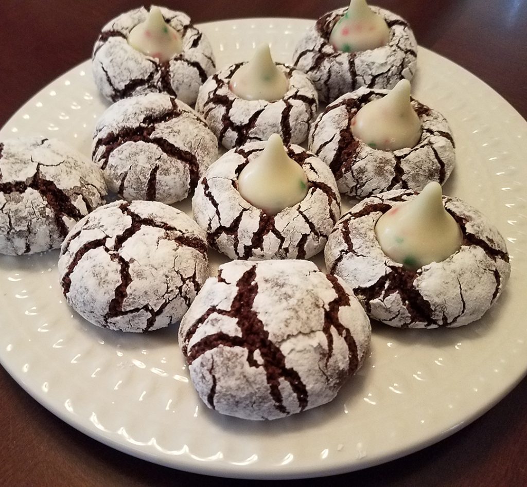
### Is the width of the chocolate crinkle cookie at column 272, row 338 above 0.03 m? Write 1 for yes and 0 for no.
1

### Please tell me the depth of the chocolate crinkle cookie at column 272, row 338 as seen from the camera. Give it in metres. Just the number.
0.199

